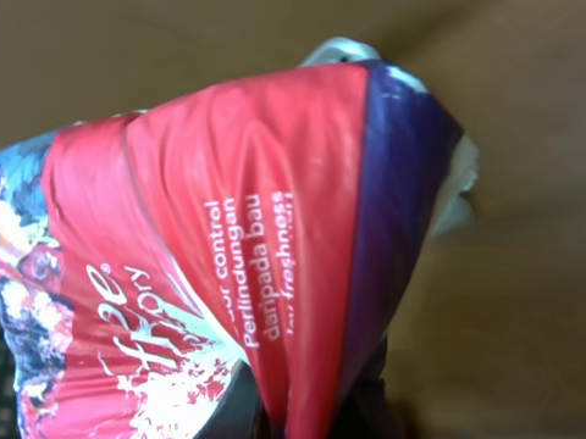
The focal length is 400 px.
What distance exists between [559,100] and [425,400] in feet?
0.67

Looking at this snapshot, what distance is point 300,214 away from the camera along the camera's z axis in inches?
2.66

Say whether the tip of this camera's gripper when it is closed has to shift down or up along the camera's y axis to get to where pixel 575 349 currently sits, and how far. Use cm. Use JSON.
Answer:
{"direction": "down", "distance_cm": 3.2}

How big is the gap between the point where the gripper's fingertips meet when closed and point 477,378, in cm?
18.7

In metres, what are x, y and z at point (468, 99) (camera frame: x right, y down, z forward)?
(0.128, -0.088, 0.289)

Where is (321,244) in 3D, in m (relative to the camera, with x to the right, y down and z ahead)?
(0.005, 0.004, 0.067)

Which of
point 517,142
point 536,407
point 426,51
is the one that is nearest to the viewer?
point 536,407

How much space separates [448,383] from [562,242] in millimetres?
108

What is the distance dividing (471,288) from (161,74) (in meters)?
0.29

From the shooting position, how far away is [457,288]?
26.0cm

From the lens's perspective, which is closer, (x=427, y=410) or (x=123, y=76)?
(x=427, y=410)

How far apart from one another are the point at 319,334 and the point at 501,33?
300 mm

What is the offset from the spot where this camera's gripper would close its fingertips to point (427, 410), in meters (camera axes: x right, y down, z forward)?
(0.087, 0.088, 0.159)

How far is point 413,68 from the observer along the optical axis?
33.2 cm

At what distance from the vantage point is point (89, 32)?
0.30m

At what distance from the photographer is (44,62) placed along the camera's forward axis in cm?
32.3

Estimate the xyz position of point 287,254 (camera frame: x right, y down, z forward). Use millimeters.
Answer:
(-1, 6, 68)

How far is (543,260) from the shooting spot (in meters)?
0.22

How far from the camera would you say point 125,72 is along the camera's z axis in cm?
33.2

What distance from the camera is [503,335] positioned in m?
0.23

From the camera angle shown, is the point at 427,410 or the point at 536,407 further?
the point at 427,410

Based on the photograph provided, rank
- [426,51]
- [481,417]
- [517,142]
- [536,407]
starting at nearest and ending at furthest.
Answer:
[536,407] → [481,417] → [517,142] → [426,51]

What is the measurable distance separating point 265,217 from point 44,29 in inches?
12.92

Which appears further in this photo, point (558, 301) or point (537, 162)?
point (537, 162)

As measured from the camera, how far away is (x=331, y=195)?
0.221ft

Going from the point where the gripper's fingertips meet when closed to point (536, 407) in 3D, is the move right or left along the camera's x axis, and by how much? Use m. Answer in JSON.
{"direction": "right", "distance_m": 0.129}
